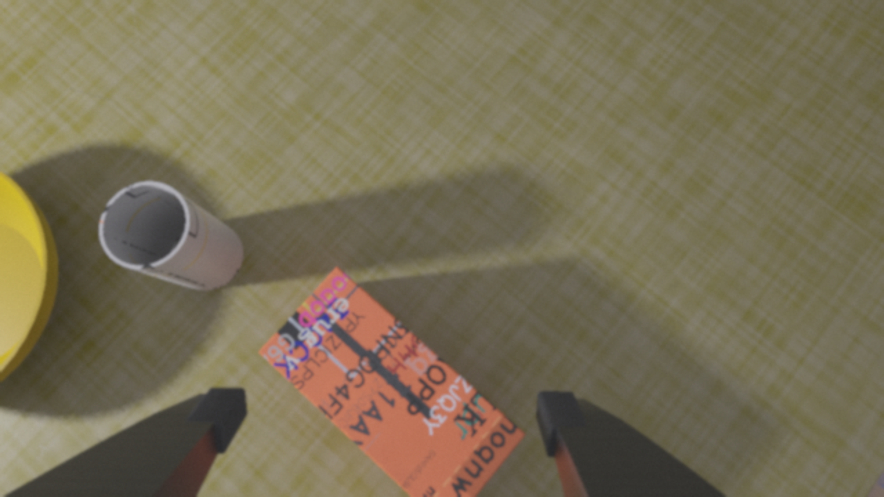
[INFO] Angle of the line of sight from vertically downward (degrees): 12°
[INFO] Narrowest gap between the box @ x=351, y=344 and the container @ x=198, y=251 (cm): 5.3 cm
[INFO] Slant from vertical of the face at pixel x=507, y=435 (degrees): 90°
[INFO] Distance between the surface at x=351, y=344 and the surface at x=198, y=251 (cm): 8.6 cm
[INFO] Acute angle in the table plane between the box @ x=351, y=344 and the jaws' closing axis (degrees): 40°
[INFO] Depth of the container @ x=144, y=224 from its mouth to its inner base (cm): 6.4 cm
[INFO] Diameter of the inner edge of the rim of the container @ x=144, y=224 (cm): 3.8 cm
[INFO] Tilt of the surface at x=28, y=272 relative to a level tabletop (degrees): 0°
